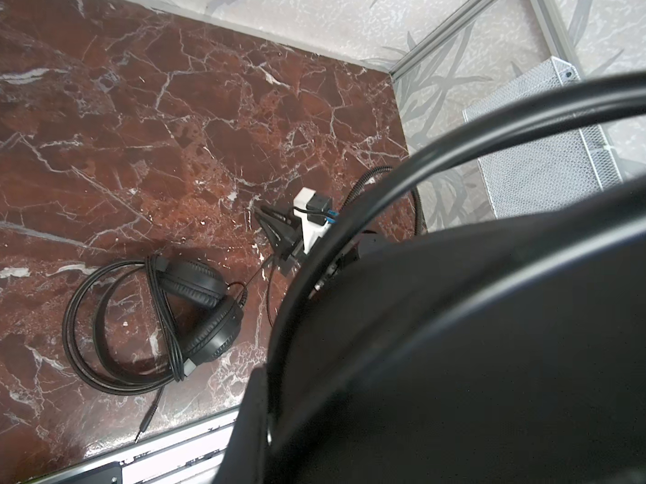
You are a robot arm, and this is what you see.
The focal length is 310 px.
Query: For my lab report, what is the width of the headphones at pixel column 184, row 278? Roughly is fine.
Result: 9 inches.
